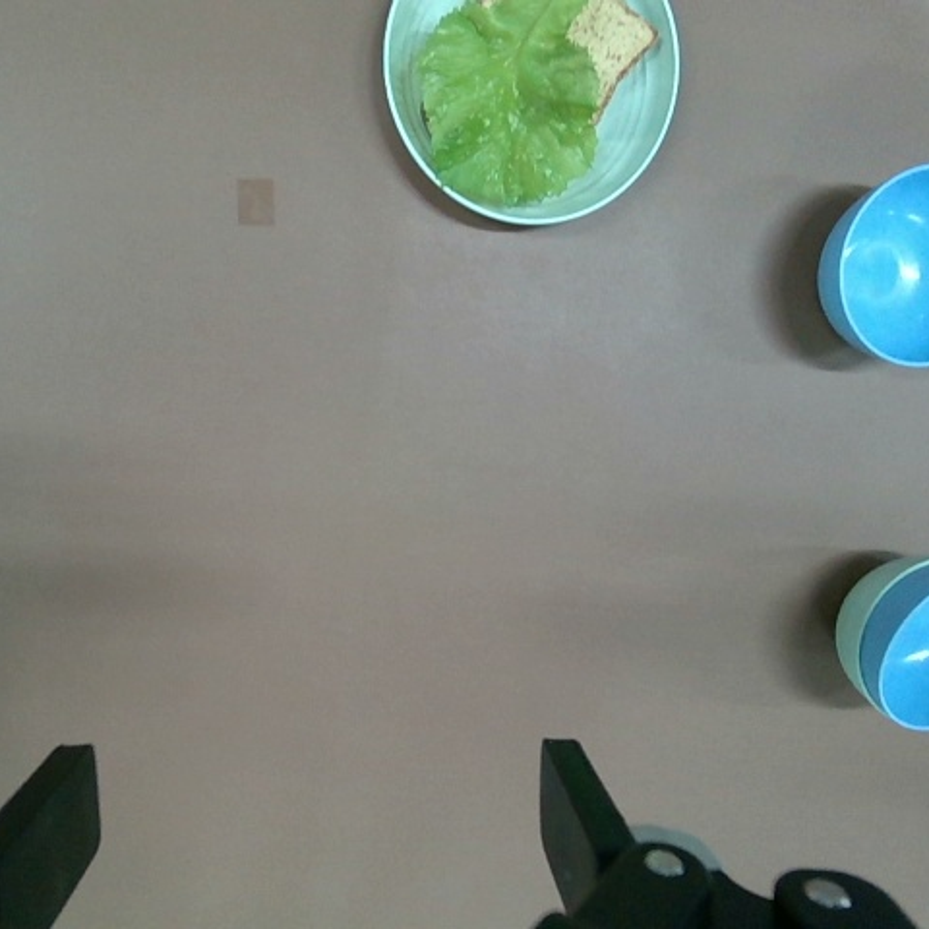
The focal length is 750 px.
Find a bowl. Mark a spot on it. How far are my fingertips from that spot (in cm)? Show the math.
Where the fingertips would meet: at (322, 756), depth: about 16.4 cm
Bowl: at (902, 252), depth: about 54.1 cm
Forward = object depth - fingertip depth = 54.1 - 16.4 = 37.7 cm
Right of the fingertips: about 39.8 cm
Down from the fingertips: about -22.2 cm
Distance = sqrt(forward^2 + right^2 + down^2) = sqrt(37.7^2 + 39.8^2 + (-22.2)^2) = 59.1 cm
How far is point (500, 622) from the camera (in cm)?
56.6
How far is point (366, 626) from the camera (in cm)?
55.5
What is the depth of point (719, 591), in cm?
58.3
